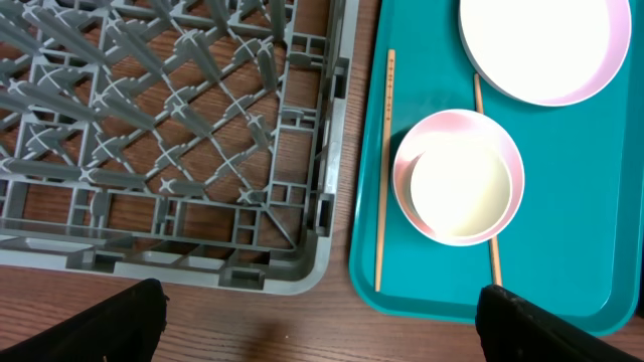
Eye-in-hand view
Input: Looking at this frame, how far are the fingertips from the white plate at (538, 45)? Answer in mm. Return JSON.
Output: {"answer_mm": 383}
